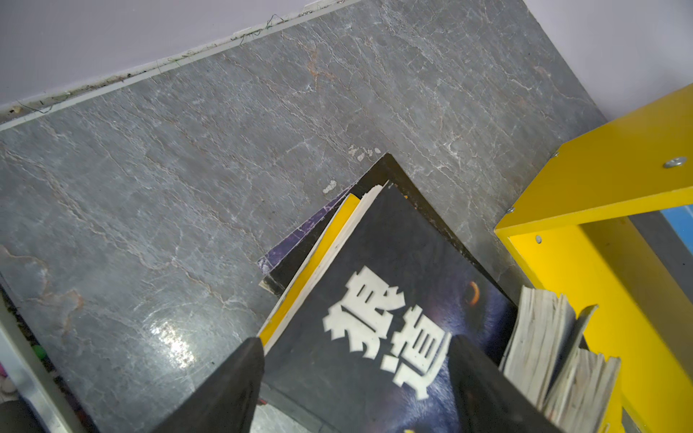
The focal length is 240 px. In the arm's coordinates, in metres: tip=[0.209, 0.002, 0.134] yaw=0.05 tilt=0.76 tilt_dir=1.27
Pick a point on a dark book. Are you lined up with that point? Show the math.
Dark book: pixel (374, 318)
Spot straight below the gripper: (316, 324)
Error right in the picture ≈ 0.041 m
Error up in the picture ≈ 0.000 m
Picture right, in the arm's axes = (cos(yaw), sin(yaw)) = (cos(0.05), sin(0.05)) = (0.999, 0.050)
Picture up, in the arm's axes = (-sin(yaw), cos(yaw)) = (-0.050, 0.999)
Move = error right * picture right + error up * picture up = 0.041 * (0.999, 0.050) + 0.000 * (-0.050, 0.999) = (0.041, 0.002) m
Target = tip + move = (0.209, 0.002) + (0.041, 0.002) = (0.250, 0.004) m
Length of the move = sqrt(0.041^2 + 0.002^2) = 0.041 m
Lined up (within 0.02 m)? 0.041 >= 0.02, so no
